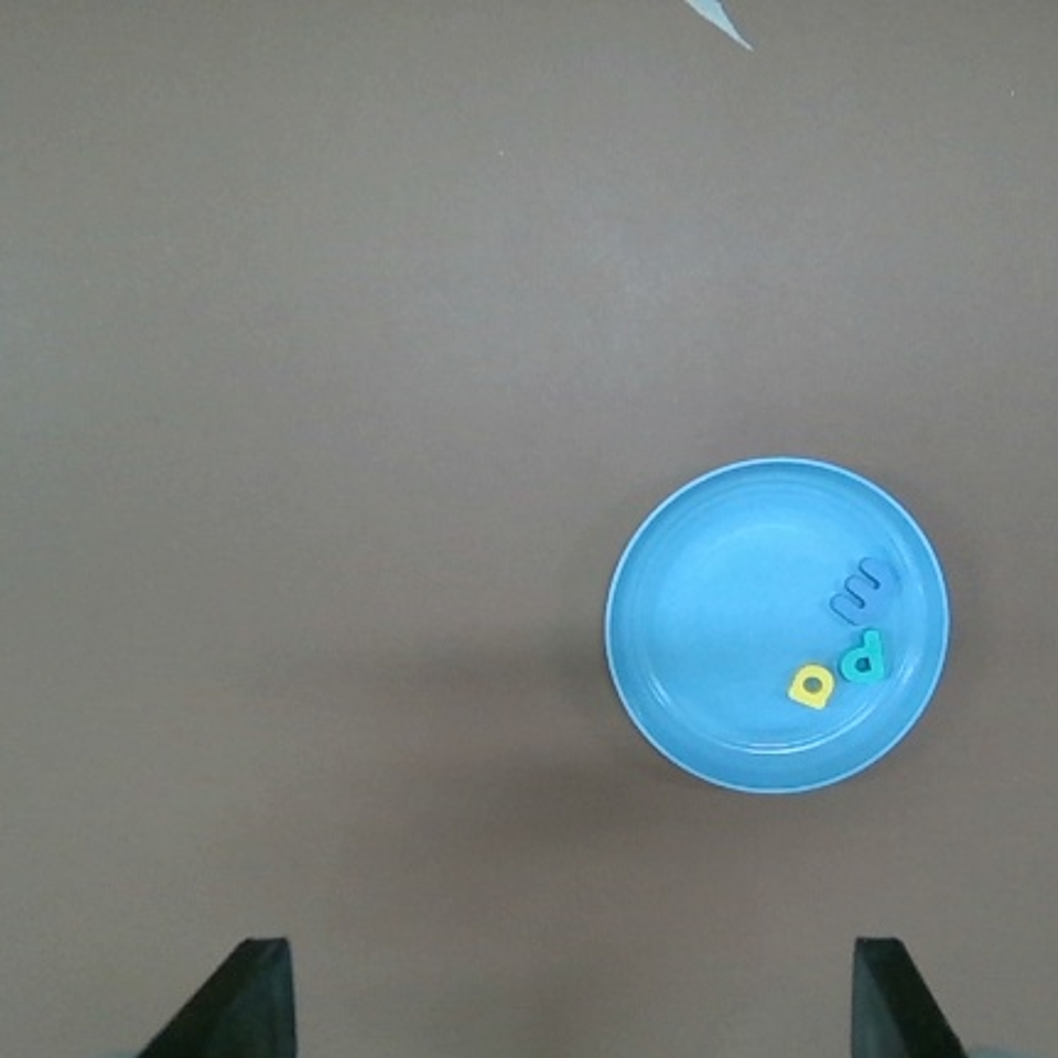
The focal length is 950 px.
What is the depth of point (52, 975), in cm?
61.1
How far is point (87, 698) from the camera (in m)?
0.580
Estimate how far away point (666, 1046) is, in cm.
61.7
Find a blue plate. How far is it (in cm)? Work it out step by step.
Location: (762, 575)
Endpoints: (607, 624), (948, 624)
Span in pixels = 948 - 607 = 341 px
Real span ~ 19.6 cm
Depth = focal length * real span / span in pixels = 950 * 19.6 / 341 = 54.6 cm
